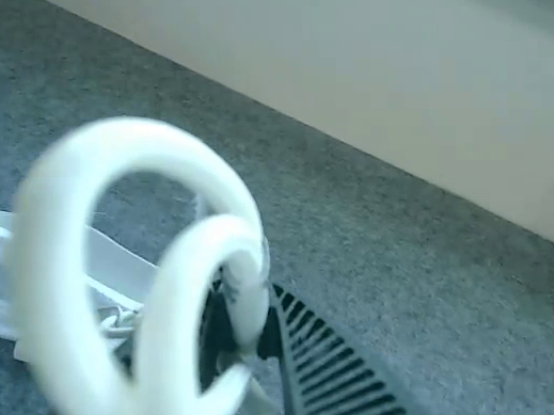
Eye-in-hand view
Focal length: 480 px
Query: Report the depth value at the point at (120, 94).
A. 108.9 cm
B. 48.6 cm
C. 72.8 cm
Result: B
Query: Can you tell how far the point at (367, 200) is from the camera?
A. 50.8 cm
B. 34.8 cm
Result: A
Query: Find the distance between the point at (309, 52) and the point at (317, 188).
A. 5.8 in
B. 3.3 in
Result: A
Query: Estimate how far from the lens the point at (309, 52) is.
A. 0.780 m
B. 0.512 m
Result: B
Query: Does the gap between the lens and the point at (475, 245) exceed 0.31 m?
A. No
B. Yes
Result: B
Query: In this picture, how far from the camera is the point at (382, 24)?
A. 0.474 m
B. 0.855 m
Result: A
